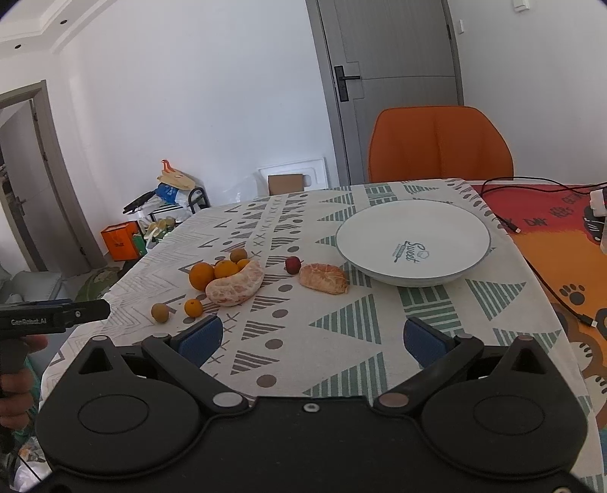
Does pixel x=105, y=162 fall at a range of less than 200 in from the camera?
Yes

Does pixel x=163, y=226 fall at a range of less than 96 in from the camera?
Yes

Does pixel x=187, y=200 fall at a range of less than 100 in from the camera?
Yes

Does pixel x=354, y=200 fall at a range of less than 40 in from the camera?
Yes

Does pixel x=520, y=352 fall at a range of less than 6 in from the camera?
Yes

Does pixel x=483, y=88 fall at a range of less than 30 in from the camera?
No

